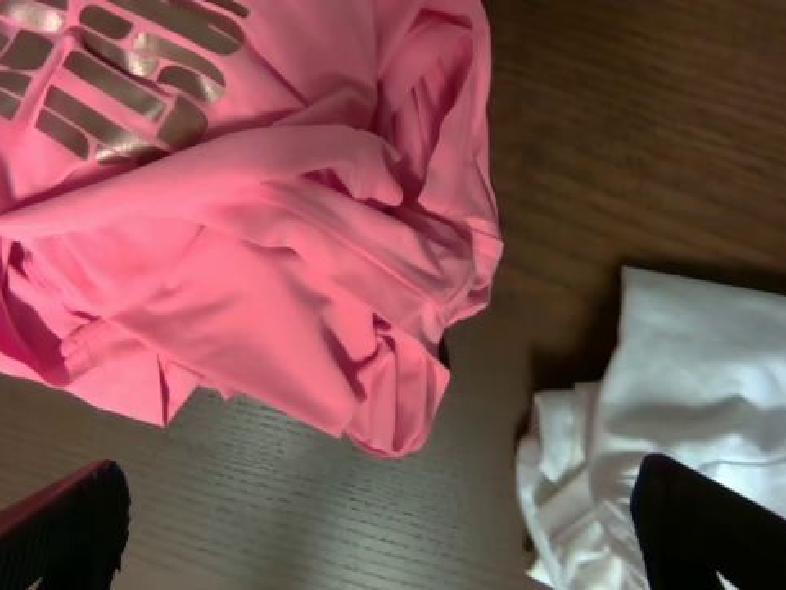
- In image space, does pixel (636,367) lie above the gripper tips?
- Yes
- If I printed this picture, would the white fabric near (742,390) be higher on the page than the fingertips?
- Yes
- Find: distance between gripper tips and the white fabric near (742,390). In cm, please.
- Approximately 22.4 centimeters
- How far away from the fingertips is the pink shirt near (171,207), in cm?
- Approximately 15.7 centimeters
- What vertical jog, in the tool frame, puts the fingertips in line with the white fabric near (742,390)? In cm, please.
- Down by 7.2 centimeters
